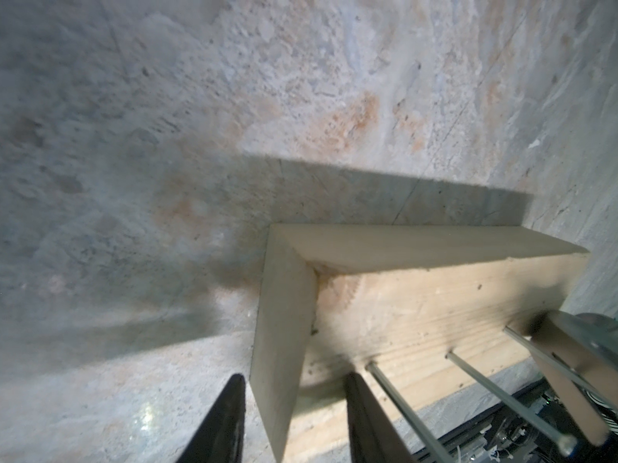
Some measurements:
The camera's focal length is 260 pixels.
<question>Lining up with the block — what's the left/right and up/down move for the gripper?</question>
<answer>1.2 inches right, 1.3 inches up</answer>
<question>What is the distance between the camera and the block?</question>
<answer>3.3 inches</answer>
